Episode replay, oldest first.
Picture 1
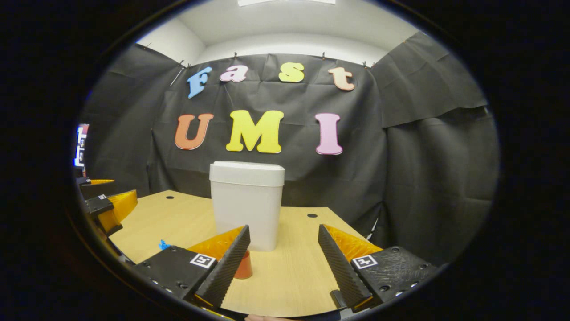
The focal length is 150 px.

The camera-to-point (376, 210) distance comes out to 81.2 cm.
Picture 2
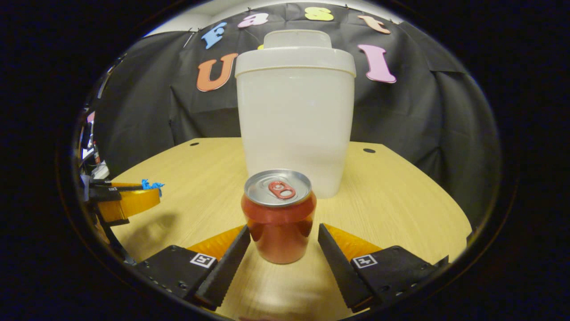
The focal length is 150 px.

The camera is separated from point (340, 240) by 10.4 cm.
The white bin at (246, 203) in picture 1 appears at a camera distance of 33.2 cm.
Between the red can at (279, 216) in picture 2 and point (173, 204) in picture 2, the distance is 26.8 cm.
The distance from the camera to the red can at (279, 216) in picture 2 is 9.7 cm.
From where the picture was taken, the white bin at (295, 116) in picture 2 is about 19.5 cm away.
